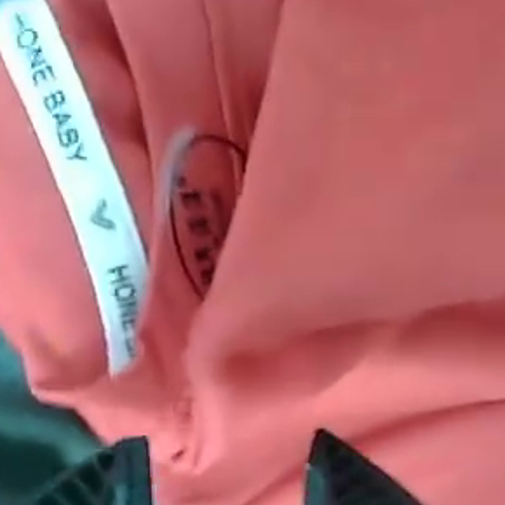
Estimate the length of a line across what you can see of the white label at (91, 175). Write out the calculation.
Actual span ≈ 1.0 cm
Edge pixels: (58, 187), (116, 167)
Span in pixels = √((116 - 58)² + (187 - 167)²) = 61 px
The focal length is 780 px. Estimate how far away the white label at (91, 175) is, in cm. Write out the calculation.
Depth = focal length · actual span / span in pixels = 780 · 1.0 / 61 = 12.8 cm
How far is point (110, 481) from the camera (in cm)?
11.8
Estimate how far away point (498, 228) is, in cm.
14.7
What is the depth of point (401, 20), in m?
0.14
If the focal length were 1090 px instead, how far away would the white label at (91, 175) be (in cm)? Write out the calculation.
Depth = focal length · actual span / span in pixels = 1090 · 1.0 / 61 = 17.9 cm
